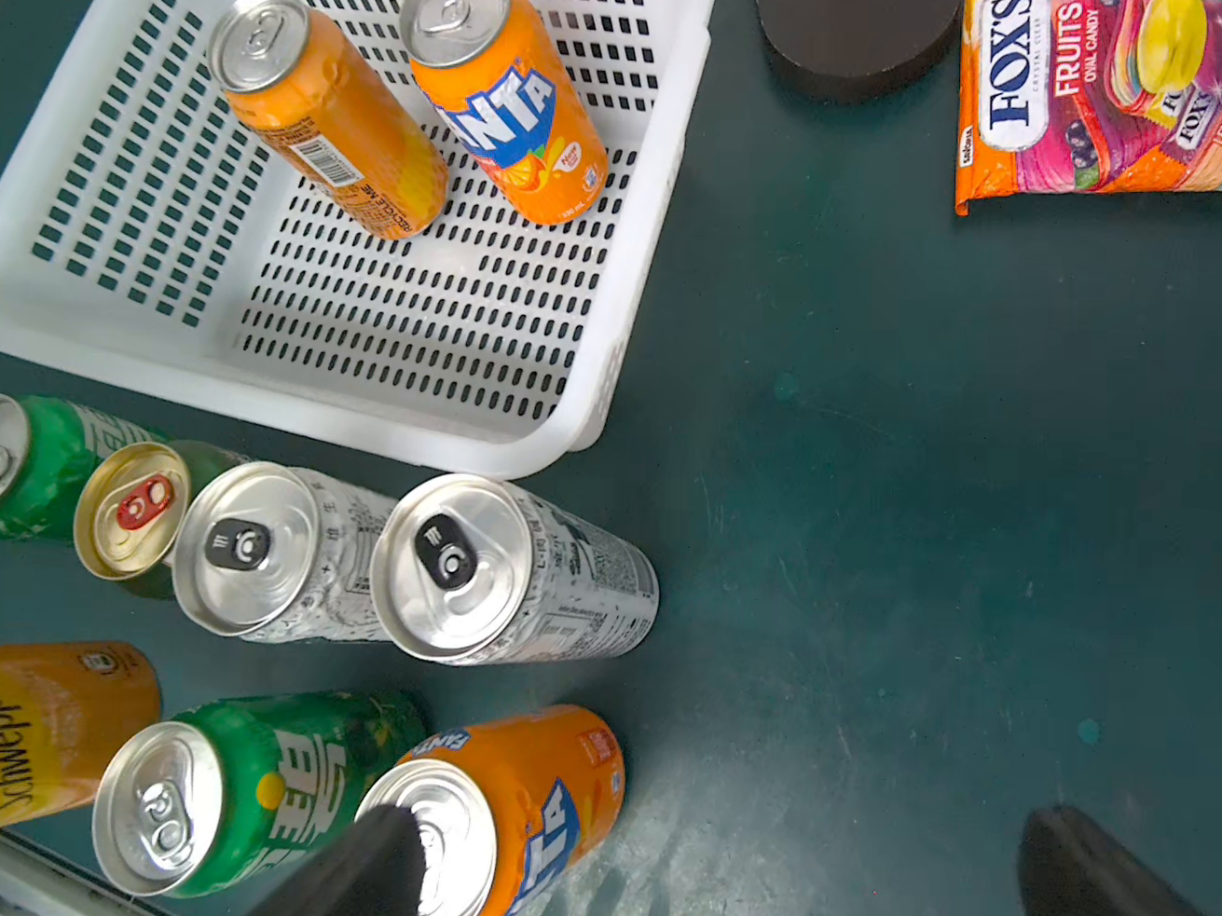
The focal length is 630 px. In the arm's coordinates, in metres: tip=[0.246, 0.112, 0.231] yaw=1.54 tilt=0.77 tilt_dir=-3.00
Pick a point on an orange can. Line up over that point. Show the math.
Orange can: pixel (513, 790)
Where the gripper would land: (781, 740)
Offset right in the picture ≈ -0.087 m
Offset up in the picture ≈ -0.011 m
Picture right, in the arm's axes = (cos(yaw), sin(yaw)) = (cos(1.54), sin(1.54)) = (0.031, 1.000)
Picture up, in the arm's axes = (-sin(yaw), cos(yaw)) = (-1.000, 0.031)
Move = offset right × picture right + offset up × picture up = -0.087 × (0.031, 1.000) + (-0.011) × (-1.000, 0.031) = (0.008, -0.087) m
Goal = tip + move = (0.246, 0.112) + (0.008, -0.087) = (0.254, 0.025) m
Distance to move = √(0.008² + (-0.087)²) = 0.087 m
Lined up before the move (within 0.02 m)? 0.087 ≥ 0.02, so no
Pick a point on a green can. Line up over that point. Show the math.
Green can: pixel (239, 783)
Where the gripper would land: (781, 740)
Offset right in the picture ≈ -0.193 m
Offset up in the picture ≈ -0.011 m
Picture right, in the arm's axes = (cos(yaw), sin(yaw)) = (cos(1.54), sin(1.54)) = (0.031, 1.000)
Picture up, in the arm's axes = (-sin(yaw), cos(yaw)) = (-1.000, 0.031)
Move = offset right × picture right + offset up × picture up = -0.193 × (0.031, 1.000) + (-0.011) × (-1.000, 0.031) = (0.005, -0.193) m
Goal = tip + move = (0.246, 0.112) + (0.005, -0.193) = (0.251, -0.081) m
Distance to move = √(0.005² + (-0.193)²) = 0.193 m
Lined up before the move (within 0.02 m)? 0.193 ≥ 0.02, so no
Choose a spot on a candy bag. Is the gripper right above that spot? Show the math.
Candy bag: pixel (1109, 68)
Where the gripper would land: (781, 740)
Offset right in the picture ≈ 0.177 m
Offset up in the picture ≈ 0.312 m
Picture right, in the arm's axes = (cos(yaw), sin(yaw)) = (cos(1.54), sin(1.54)) = (0.031, 1.000)
Picture up, in the arm's axes = (-sin(yaw), cos(yaw)) = (-1.000, 0.031)
Move = offset right × picture right + offset up × picture up = 0.177 × (0.031, 1.000) + 0.312 × (-1.000, 0.031) = (-0.307, 0.187) m
Goal = tip + move = (0.246, 0.112) + (-0.307, 0.187) = (-0.061, 0.299) m
Distance to move = √((-0.307)² + 0.187²) = 0.359 m
Lined up (within 0.02 m)? 0.359 ≥ 0.02, so no
